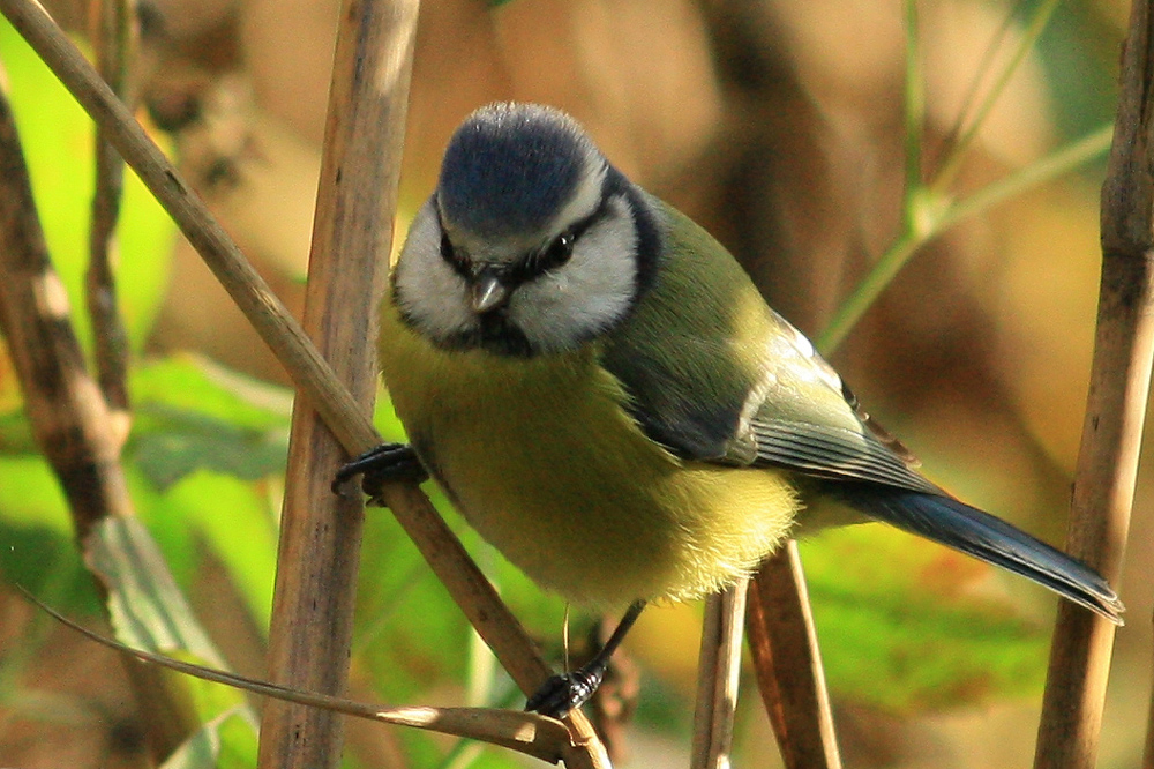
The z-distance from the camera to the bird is 24.3cm.
